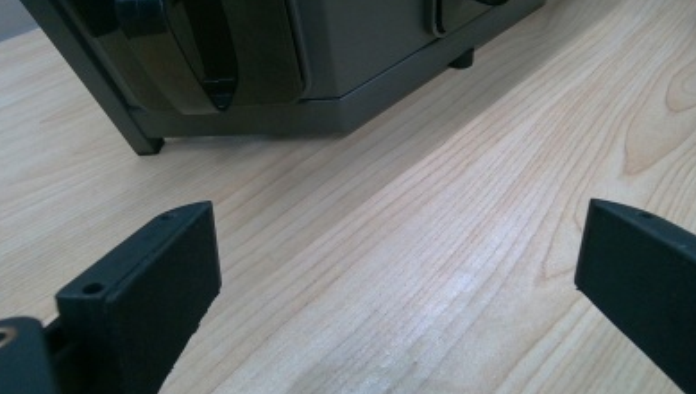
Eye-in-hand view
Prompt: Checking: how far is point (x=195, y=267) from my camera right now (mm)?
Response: 79 millimetres

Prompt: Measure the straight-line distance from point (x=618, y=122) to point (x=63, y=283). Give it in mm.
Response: 224 millimetres

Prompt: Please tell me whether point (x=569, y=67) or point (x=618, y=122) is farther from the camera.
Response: Point (x=569, y=67)

